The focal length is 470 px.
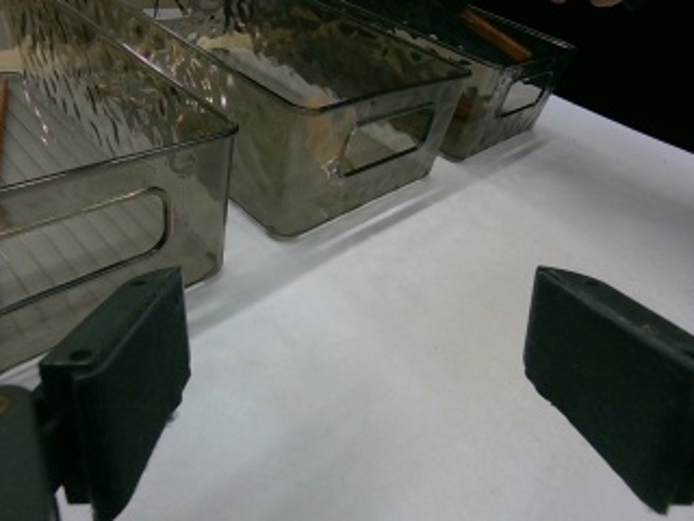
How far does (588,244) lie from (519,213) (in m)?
0.049

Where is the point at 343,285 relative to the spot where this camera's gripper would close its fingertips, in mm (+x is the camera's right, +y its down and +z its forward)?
(-5, 5, 127)

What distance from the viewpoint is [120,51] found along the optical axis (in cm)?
22.2

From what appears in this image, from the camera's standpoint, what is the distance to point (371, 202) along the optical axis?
0.999 feet

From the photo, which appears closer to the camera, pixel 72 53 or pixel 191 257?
pixel 191 257

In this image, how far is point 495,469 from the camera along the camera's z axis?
18.1 cm

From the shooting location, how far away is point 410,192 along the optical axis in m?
0.326

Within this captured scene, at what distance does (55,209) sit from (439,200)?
242 millimetres

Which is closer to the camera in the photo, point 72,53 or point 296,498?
point 296,498

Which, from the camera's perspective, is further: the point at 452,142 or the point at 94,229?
the point at 452,142

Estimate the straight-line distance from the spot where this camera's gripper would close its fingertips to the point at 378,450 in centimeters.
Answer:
8.9

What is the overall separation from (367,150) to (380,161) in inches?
0.46

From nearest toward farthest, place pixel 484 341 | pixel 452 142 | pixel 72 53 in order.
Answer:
1. pixel 484 341
2. pixel 72 53
3. pixel 452 142

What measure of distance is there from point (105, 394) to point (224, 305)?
152mm

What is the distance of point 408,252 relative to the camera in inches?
10.76

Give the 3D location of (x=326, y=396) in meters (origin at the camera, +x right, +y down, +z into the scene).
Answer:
(-0.008, 0.054, 0.189)

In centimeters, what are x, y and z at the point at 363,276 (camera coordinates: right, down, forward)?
(0.8, 0.9, 24.9)

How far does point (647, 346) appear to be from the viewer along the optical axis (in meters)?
0.072

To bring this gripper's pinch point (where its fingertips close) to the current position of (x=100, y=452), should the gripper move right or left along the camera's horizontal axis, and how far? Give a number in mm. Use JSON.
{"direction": "left", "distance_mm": 37}

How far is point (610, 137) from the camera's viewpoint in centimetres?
50.5

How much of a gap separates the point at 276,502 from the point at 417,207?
0.209m

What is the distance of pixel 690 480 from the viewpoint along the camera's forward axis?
0.229ft

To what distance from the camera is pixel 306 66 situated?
394mm

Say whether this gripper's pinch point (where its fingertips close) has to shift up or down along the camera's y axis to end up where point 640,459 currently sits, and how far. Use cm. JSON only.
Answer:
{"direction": "down", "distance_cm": 2.3}

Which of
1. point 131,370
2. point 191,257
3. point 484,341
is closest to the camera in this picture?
point 131,370

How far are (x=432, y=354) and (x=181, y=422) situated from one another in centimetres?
11.3

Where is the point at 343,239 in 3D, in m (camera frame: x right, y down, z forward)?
(-0.002, -0.012, 0.269)
